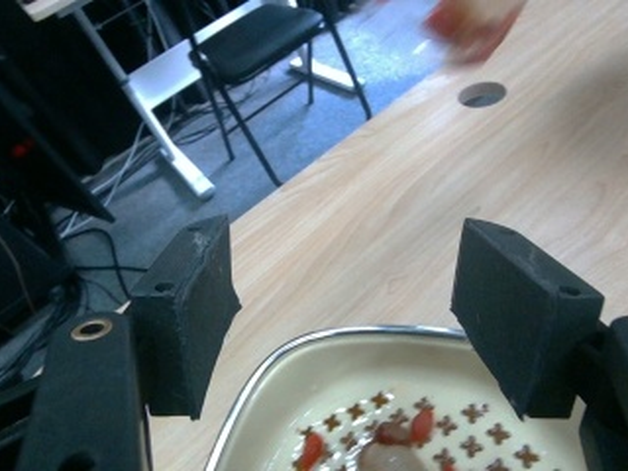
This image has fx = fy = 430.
### What's the z-distance of the spot at pixel (593, 207) from the camera?
Approx. 33.3 centimetres.

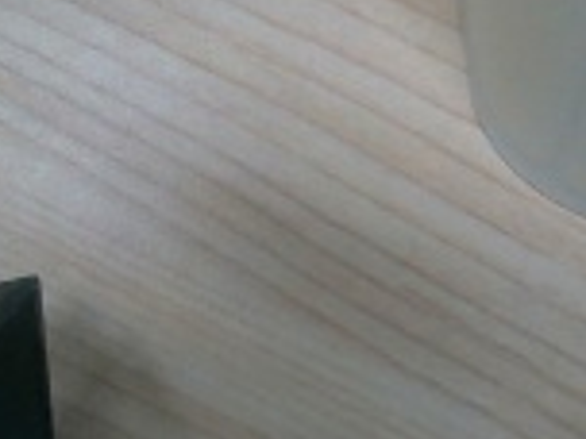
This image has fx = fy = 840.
### What's the z-distance of the spot at pixel (510, 360) from the camera?
Approx. 10.6 centimetres.

